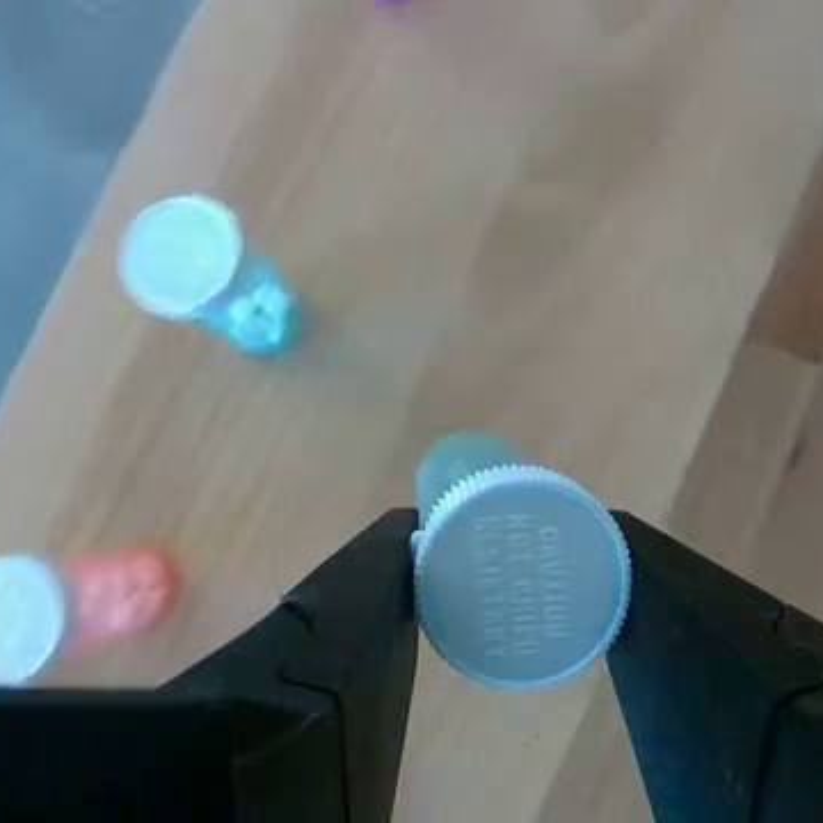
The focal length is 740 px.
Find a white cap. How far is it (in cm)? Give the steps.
Location: (515, 579)
Edges: (523, 467), (523, 689)
Size in the image = 689 - 467 = 222 px
Actual size ≈ 2.7 cm
Distance = focal length × actual size / size in the image = 740 × 2.7 / 222 = 9.0 cm
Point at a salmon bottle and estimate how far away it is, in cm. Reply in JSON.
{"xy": [17, 618], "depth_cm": 15.5}
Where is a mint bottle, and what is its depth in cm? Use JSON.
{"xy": [188, 261], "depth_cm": 16.0}
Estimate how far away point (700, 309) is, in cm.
20.9
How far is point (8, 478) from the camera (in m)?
0.221
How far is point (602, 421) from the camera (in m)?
0.209
